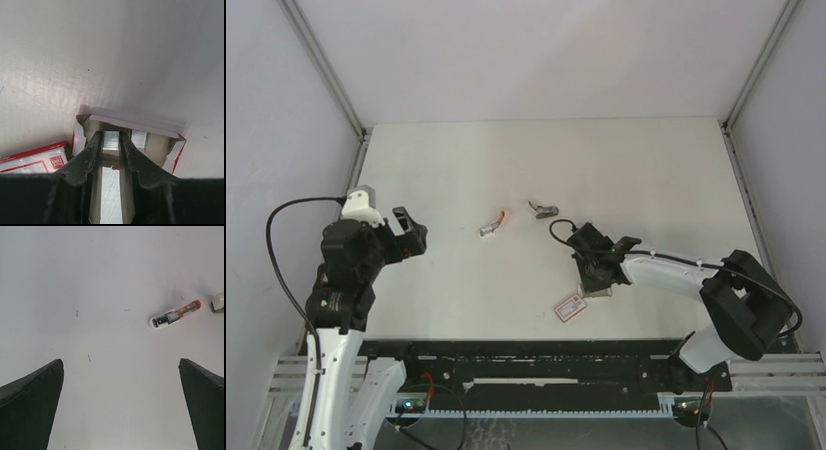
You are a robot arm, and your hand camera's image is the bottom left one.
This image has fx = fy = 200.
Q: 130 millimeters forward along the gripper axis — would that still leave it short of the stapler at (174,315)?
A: yes
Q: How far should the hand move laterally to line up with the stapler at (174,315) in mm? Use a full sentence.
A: Lining my fingers up with the stapler at (174,315) takes a sideways move of 105 millimeters to the right.
